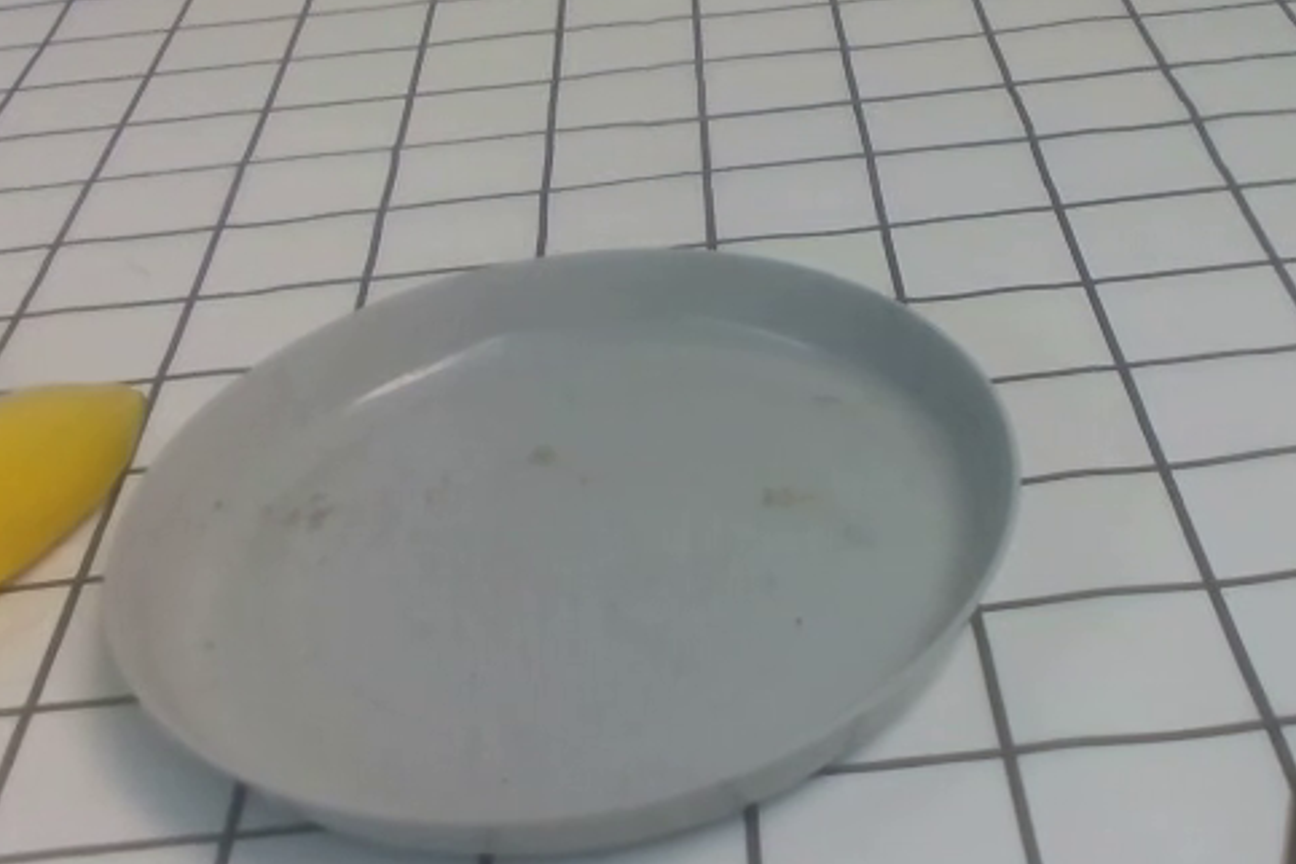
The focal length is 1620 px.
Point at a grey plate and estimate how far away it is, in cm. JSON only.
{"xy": [559, 556], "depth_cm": 35.5}
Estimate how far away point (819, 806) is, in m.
0.302
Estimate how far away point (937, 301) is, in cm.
42.2
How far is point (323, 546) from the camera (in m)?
0.363
